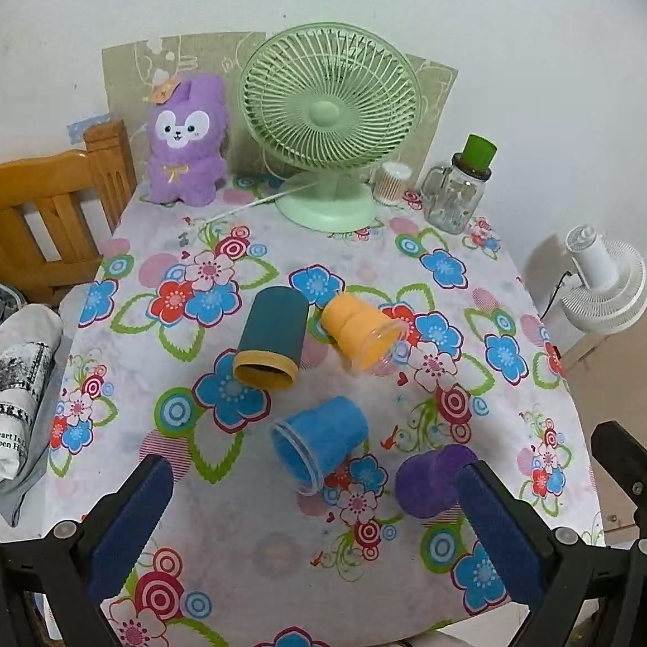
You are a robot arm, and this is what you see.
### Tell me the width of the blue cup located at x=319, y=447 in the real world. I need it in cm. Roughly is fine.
Around 6cm, I'd say.

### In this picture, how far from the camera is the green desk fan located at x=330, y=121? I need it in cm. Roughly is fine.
Around 32cm.

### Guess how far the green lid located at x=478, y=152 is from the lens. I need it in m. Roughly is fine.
It's 0.43m away.

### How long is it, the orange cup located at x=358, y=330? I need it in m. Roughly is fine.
I'd say 0.10m.

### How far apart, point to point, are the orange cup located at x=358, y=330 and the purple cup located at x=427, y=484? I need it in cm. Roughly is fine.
They're about 17cm apart.

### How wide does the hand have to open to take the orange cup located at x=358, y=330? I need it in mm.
About 63mm.

